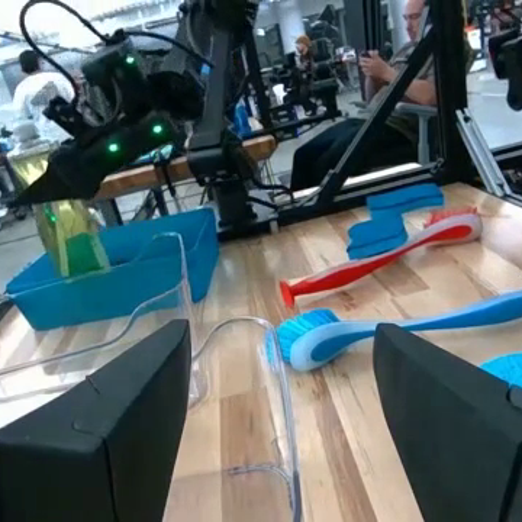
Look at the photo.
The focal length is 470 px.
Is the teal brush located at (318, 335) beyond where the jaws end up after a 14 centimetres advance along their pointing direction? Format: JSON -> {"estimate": true}
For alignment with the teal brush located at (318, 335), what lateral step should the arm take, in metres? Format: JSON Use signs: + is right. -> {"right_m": 0.048}
